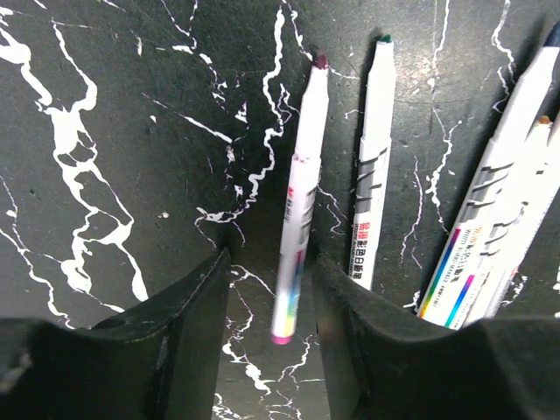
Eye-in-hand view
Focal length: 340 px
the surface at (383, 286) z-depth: 16.0 centimetres
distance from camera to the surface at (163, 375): 6.1 centimetres
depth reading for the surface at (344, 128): 11.6 centimetres
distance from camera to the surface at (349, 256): 14.9 centimetres
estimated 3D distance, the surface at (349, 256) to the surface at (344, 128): 5.9 centimetres
